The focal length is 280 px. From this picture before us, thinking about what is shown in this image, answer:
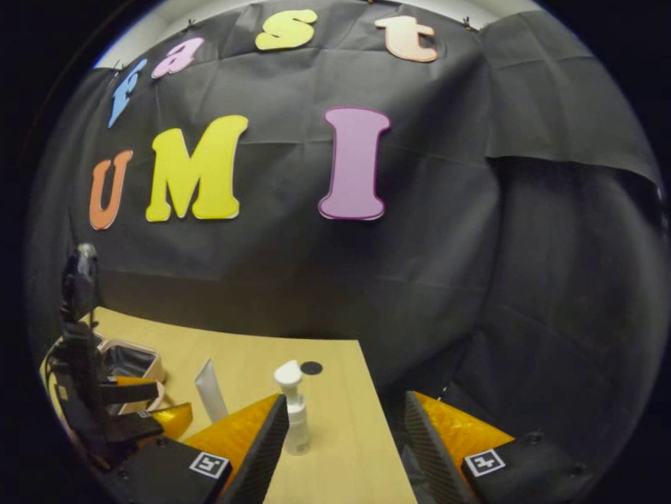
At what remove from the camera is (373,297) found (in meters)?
0.788

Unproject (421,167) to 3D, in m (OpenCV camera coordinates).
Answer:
(0.234, -0.275, 0.730)

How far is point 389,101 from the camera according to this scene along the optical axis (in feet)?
2.252

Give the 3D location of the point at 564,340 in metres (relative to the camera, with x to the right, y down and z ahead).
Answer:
(0.559, 0.214, 0.482)

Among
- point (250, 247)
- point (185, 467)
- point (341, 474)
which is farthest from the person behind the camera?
point (250, 247)

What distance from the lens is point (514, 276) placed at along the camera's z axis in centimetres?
68.6

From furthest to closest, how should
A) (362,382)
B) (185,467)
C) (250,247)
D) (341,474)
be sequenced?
(250,247)
(362,382)
(341,474)
(185,467)

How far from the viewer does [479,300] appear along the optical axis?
81.2 cm

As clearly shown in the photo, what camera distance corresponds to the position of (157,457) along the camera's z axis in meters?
0.053

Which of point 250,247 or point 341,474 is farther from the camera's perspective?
point 250,247

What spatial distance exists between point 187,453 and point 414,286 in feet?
2.573

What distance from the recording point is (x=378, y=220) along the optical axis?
0.750 metres

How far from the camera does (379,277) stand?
30.68 inches

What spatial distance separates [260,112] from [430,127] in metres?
0.473

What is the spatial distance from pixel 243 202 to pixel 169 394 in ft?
1.908

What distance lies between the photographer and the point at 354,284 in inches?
30.66

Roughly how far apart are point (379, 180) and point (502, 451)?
734mm

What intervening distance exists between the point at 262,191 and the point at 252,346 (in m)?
0.487

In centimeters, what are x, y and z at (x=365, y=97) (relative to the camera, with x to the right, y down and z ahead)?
(7.8, -50.4, 68.4)

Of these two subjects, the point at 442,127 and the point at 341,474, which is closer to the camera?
the point at 341,474

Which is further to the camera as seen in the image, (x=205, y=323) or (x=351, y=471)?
(x=205, y=323)

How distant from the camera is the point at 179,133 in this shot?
2.240ft

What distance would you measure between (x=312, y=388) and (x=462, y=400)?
1.926 ft
